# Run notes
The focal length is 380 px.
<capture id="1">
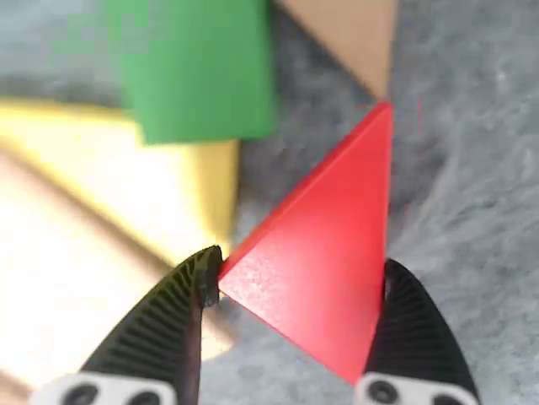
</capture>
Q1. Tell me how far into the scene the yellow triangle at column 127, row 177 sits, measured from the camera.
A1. 12.4 cm.

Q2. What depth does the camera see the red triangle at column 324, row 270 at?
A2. 11.2 cm.

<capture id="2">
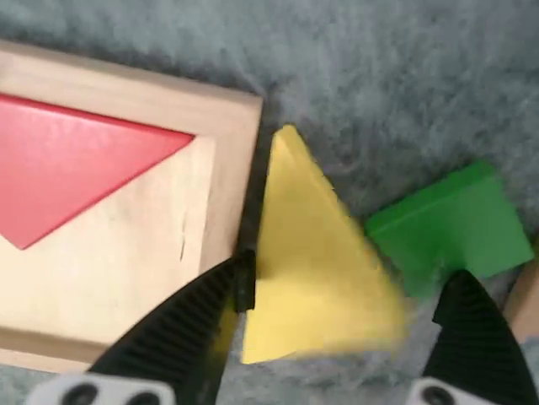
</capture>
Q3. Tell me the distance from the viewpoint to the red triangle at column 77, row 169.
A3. 9.9 cm.

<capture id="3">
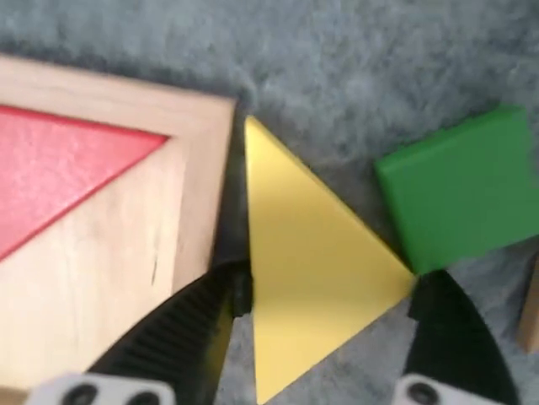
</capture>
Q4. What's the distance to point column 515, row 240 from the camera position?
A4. 10.3 cm.

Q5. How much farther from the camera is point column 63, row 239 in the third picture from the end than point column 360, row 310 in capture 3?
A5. 2.1 cm.

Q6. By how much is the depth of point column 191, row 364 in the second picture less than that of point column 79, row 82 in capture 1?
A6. 2.6 cm.

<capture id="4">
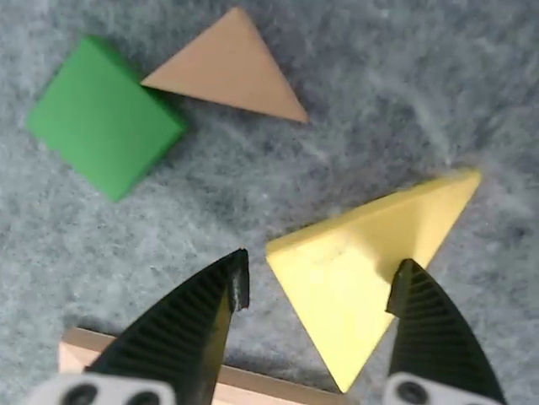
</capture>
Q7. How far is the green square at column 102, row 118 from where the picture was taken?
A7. 11.1 cm.

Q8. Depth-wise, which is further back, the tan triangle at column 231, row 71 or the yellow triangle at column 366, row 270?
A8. The yellow triangle.

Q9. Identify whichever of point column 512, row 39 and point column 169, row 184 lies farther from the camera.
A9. Point column 169, row 184.

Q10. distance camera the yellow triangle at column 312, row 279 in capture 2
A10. 11.0 cm.

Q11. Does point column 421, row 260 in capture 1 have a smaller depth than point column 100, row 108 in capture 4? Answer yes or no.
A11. No.

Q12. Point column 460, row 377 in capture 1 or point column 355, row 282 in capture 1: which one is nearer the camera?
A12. Point column 460, row 377 in capture 1.

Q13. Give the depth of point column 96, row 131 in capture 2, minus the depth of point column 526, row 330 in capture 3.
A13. -2.9 cm.

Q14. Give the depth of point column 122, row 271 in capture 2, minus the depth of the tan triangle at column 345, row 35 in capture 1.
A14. 3.2 cm.

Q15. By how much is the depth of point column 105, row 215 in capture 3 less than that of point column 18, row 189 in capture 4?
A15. 3.1 cm.

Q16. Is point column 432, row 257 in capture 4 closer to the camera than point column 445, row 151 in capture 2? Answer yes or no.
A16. No.

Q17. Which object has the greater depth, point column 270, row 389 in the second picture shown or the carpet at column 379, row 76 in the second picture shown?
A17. Point column 270, row 389 in the second picture shown.

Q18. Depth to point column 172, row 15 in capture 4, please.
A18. 10.7 cm.

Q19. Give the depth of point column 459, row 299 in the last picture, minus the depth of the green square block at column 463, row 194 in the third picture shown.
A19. 3.0 cm.

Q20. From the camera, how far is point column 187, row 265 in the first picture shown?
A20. 11.4 cm.

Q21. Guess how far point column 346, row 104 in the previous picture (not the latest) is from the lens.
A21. 9.9 cm.

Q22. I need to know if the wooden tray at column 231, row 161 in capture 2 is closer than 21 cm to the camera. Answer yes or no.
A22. Yes.

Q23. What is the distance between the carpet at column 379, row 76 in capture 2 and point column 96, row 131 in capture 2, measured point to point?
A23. 6.7 cm.

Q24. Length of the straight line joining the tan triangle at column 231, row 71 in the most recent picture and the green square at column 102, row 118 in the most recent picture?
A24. 4.1 cm.

